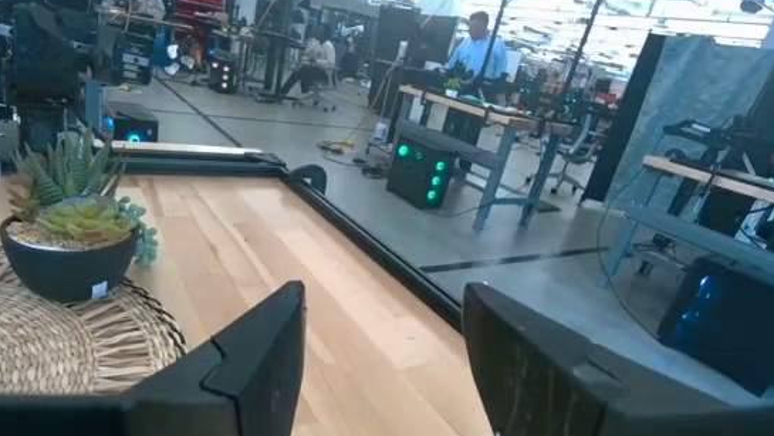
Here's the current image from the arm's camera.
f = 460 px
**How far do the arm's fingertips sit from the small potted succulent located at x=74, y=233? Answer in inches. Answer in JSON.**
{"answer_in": 12.4}

